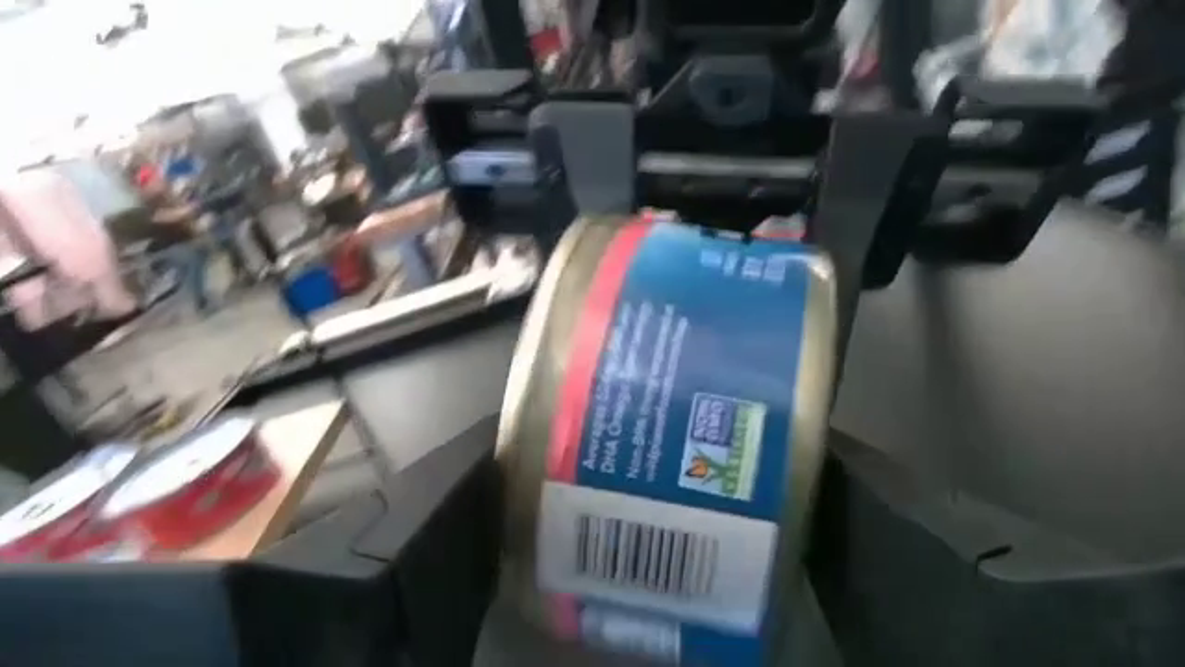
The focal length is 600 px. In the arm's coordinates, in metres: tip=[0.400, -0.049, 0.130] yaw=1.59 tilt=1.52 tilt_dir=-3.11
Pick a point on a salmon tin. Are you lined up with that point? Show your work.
Salmon tin: at (667, 427)
Where the gripper would land if lowered vertically: (652, 443)
Error right in the image ≈ 0.005 m
Error up in the image ≈ -0.021 m, ignoring height (the point only appears above the landing spot because of the viewpoint)
Image right, in the arm's axes = (cos(yaw), sin(yaw)) = (cos(1.59), sin(1.59)) = (-0.019, 1.000)
Image up, in the arm's axes = (-sin(yaw), cos(yaw)) = (-1.000, -0.019)
Move = error right × image right + error up × image up = 0.005 × (-0.019, 1.000) + (-0.021) × (-1.000, -0.019) = (0.021, 0.005) m
New position = tip + move = (0.400, -0.049) + (0.021, 0.005) = (0.421, -0.044) m
Distance to move = √(0.021² + 0.005²) = 0.022 m
Lined up (within 0.02 m)? 0.022 ≥ 0.02, so no
